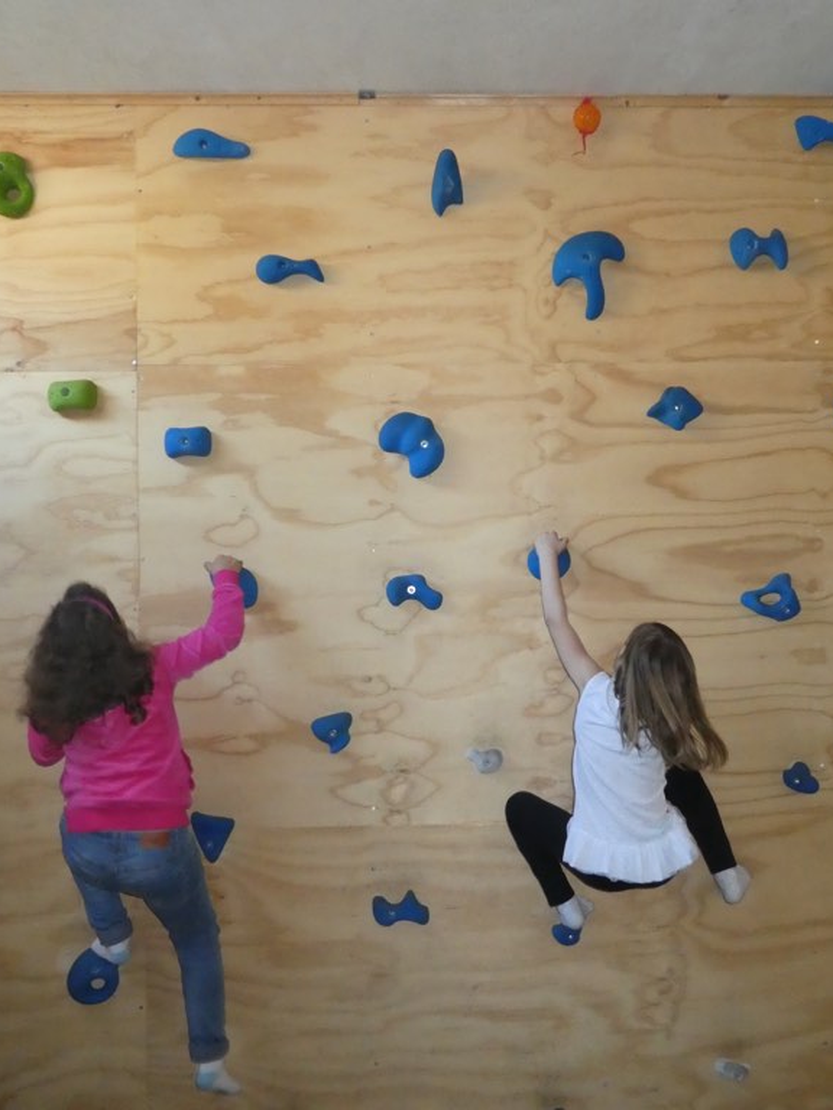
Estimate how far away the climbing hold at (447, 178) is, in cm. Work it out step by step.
Edge pixels: (444, 148), (444, 214)
Physical size ≈ 14.8 cm
Size in pixels = 214 - 148 = 66 px
Focal length ≈ 1010 px
Depth = focal length * physical size / size in pixels = 1010 * 14.8 / 66 = 226.5 cm
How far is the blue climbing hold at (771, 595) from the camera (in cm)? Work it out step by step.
Edge pixels: (741, 605), (792, 578)
Physical size ≈ 13.3 cm
Size in pixels = sqrt((792 - 741)^2 + (605 - 578)^2) = 58 px
Depth = focal length * physical size / size in pixels = 1010 * 13.3 / 58 = 231.6 cm
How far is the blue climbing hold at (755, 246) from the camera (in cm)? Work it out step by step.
Edge pixels: (729, 248), (788, 249)
Physical size ≈ 13.9 cm
Size in pixels = sqrt((788 - 729)^2 + (249 - 248)^2) = 59 px
Depth = focal length * physical size / size in pixels = 1010 * 13.9 / 59 = 237.9 cm
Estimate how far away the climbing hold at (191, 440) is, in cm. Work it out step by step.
Edge pixels: (163, 443), (212, 442)
Physical size ≈ 11.2 cm
Size in pixels = sqrt((212 - 163)^2 + (443 - 442)^2) = 49 px
Depth = focal length * physical size / size in pixels = 1010 * 11.2 / 49 = 230.9 cm
